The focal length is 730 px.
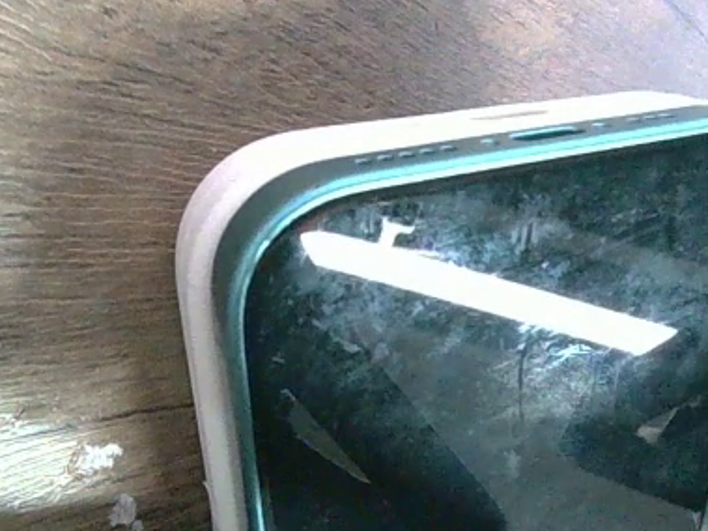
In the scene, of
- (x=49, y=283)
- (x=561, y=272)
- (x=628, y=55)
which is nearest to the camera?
(x=49, y=283)

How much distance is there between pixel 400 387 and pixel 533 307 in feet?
0.067

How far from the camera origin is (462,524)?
0.097 meters

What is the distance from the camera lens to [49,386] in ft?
0.236

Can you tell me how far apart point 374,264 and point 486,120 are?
1.27 inches

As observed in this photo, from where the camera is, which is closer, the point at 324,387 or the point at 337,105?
the point at 324,387

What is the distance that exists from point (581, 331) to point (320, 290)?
1.63 inches

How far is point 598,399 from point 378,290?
0.045m

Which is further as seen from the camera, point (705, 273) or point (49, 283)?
point (705, 273)

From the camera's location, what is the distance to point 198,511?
91 millimetres

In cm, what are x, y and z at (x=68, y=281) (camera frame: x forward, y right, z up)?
(7.2, -2.8, -0.2)

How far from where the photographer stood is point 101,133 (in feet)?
0.237

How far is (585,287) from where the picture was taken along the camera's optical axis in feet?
0.312

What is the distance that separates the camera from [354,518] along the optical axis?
0.283ft

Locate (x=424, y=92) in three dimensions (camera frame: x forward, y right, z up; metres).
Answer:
(0.115, 0.011, 0.026)

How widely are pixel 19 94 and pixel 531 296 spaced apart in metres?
0.060

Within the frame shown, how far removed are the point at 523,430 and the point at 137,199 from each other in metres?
0.058

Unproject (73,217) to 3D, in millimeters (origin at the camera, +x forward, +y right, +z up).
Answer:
(71, -27, 5)

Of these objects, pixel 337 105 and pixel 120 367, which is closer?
pixel 120 367

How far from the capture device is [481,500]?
0.097 metres

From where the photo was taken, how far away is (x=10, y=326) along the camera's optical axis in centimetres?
6.8

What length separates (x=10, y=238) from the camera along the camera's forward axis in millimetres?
67

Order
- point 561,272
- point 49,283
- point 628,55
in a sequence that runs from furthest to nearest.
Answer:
point 628,55
point 561,272
point 49,283
